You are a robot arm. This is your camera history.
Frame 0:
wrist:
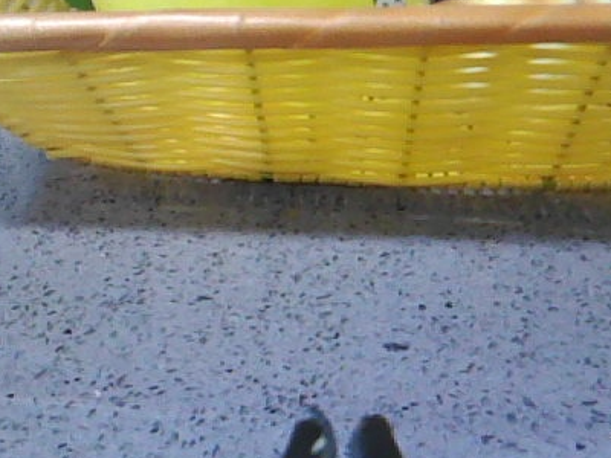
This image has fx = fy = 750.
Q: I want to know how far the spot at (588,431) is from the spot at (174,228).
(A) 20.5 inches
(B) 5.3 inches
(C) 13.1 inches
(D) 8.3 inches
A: B
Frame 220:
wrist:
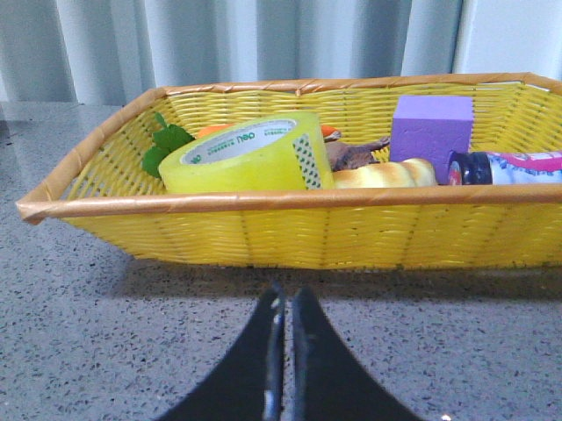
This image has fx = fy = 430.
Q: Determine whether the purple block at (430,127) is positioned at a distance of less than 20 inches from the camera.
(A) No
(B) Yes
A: B
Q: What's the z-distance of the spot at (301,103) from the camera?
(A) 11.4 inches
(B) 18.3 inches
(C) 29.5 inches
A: B
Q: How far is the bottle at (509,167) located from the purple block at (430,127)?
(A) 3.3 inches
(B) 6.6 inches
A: A
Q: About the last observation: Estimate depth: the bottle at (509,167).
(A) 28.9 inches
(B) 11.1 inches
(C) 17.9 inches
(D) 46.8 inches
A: B
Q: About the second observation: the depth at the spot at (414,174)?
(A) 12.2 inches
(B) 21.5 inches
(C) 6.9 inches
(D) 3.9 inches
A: A
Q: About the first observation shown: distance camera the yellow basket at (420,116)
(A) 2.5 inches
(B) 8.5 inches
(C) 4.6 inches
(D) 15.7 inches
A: B
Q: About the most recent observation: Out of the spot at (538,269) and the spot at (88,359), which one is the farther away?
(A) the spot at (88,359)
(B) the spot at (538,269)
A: B
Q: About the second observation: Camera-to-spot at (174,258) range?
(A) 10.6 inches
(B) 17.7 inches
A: A
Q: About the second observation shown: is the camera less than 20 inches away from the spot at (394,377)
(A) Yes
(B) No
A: A
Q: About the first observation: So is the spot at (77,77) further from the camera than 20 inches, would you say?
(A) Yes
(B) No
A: B
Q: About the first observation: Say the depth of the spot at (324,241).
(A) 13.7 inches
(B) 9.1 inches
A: B
